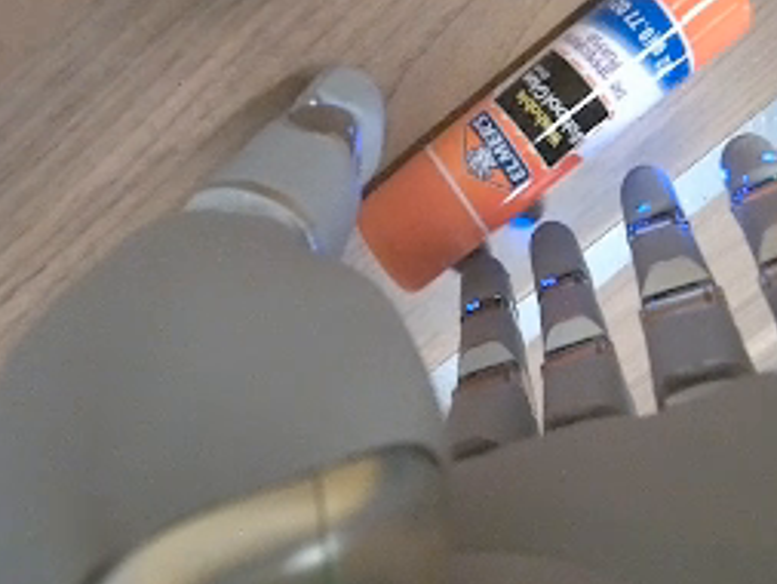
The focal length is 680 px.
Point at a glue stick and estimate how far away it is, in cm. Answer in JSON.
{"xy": [671, 16], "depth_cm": 15.7}
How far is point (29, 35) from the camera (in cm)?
14.1
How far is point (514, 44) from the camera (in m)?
0.176
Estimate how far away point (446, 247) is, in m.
0.170
